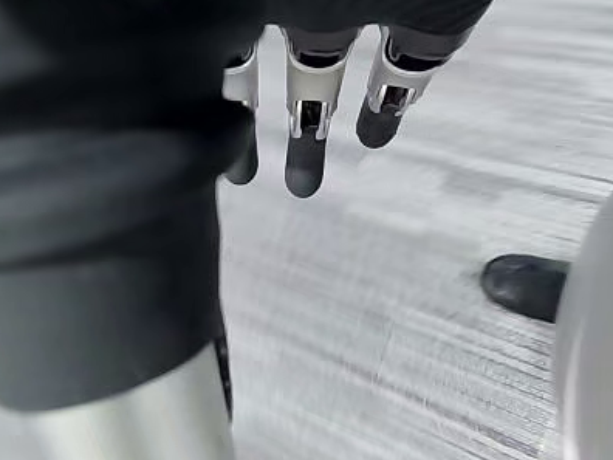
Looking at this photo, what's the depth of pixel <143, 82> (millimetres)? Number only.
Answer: 48
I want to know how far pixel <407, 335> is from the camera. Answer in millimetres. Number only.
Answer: 564
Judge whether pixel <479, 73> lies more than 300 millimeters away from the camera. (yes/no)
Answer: Yes
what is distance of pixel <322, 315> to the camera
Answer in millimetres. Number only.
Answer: 608
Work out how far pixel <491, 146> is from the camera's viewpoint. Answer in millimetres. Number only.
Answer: 550
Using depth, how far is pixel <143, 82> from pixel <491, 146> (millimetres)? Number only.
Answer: 558
